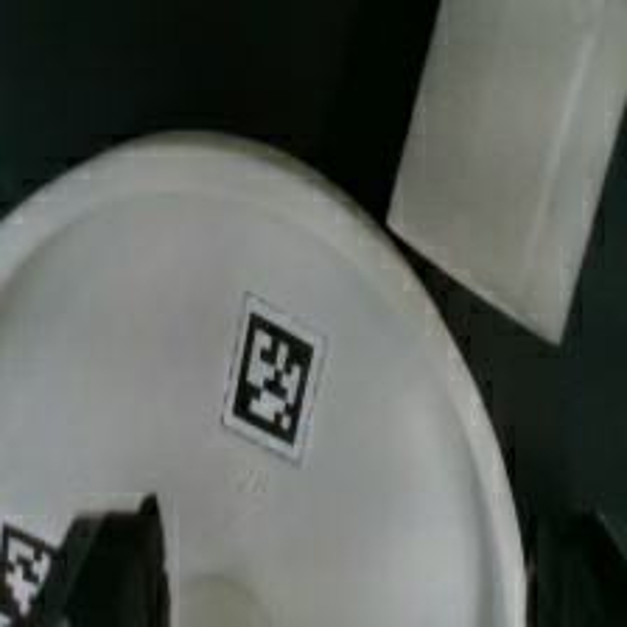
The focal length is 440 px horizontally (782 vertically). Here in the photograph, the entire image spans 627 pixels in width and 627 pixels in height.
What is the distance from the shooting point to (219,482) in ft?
0.453

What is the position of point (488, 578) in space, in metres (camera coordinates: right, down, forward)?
(0.054, 0.048, 0.141)

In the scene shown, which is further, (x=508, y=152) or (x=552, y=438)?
(x=552, y=438)

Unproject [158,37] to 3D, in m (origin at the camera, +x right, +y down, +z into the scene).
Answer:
(-0.043, -0.041, 0.120)

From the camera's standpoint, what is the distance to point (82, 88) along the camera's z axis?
121mm

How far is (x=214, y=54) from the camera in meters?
0.122

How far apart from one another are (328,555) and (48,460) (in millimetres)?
88

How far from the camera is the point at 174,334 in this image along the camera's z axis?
0.424 ft

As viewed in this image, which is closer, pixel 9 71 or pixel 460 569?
pixel 9 71

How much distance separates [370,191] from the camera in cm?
12.9

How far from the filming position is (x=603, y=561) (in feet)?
0.226

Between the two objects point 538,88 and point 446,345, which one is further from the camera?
point 446,345

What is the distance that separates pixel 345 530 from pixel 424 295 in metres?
0.053

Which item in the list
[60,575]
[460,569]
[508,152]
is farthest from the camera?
[460,569]

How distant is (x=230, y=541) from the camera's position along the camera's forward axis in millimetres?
142

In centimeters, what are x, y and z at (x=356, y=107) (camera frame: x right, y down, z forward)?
(1.1, -3.2, 12.5)

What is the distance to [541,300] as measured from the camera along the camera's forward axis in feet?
0.312

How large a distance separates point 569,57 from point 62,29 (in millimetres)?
123

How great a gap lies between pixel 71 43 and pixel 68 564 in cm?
8.4

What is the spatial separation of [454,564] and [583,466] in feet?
0.157

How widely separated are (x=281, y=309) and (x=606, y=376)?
0.347 feet

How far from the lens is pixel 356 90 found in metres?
0.125

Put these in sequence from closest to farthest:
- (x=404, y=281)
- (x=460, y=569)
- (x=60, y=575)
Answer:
(x=60, y=575) < (x=404, y=281) < (x=460, y=569)
